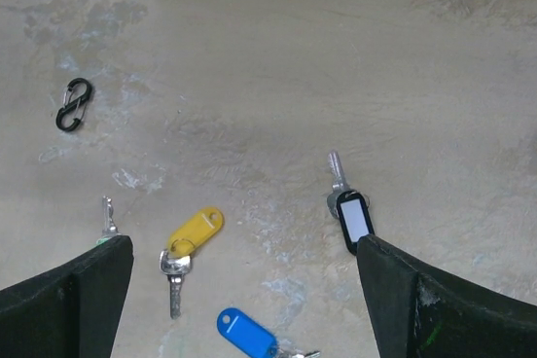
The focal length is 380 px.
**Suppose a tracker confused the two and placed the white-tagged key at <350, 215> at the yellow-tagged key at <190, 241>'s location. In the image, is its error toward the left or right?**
left

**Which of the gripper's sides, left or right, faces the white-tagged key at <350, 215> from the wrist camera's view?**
right

